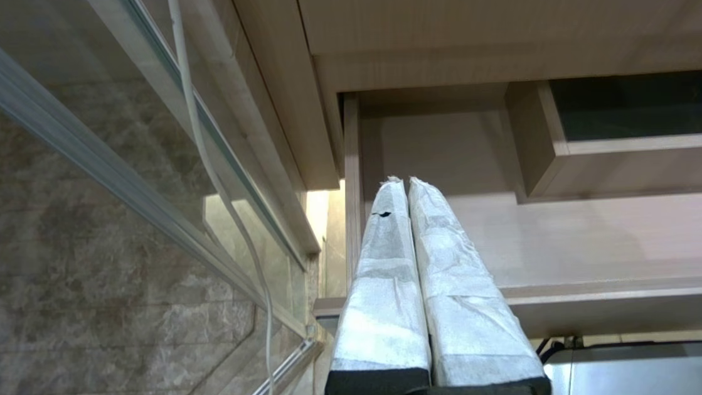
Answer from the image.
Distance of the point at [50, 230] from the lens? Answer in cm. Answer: 84 cm
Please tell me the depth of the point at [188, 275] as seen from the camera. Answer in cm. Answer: 77 cm
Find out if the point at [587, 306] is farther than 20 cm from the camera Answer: Yes
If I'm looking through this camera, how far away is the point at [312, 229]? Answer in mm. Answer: 673 mm
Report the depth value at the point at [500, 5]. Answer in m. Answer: 0.35 m
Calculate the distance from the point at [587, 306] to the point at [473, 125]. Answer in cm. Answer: 34 cm
